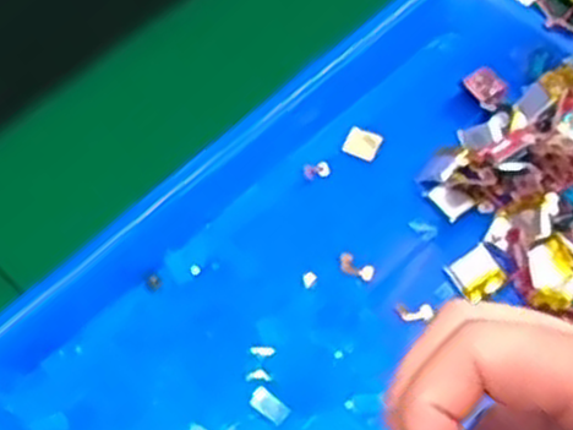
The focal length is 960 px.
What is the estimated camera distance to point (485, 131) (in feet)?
1.479

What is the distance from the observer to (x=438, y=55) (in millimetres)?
485

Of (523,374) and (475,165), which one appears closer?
(523,374)

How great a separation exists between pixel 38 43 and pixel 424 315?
94.7 centimetres

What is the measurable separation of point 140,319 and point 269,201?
83 mm

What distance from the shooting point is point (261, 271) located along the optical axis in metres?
0.429

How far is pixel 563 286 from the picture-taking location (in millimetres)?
421

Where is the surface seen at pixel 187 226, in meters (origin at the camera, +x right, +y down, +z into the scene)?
(-0.045, 0.005, 0.434)

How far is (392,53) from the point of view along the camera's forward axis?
485 millimetres

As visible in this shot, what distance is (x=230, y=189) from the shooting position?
1.468 feet

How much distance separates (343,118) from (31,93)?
0.868 meters

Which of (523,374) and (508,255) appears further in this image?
(508,255)

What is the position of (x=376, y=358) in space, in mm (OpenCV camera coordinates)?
(38, 61, 412)

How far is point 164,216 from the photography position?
43.4cm

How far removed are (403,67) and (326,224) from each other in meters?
0.095

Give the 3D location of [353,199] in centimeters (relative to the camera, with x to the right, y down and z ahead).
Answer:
(3.1, -0.7, 45.1)

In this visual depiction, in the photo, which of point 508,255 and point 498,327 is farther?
point 508,255

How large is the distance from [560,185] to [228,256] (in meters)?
0.149

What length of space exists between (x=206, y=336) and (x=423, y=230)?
111 millimetres

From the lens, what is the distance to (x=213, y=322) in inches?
16.32

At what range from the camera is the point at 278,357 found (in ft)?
1.337
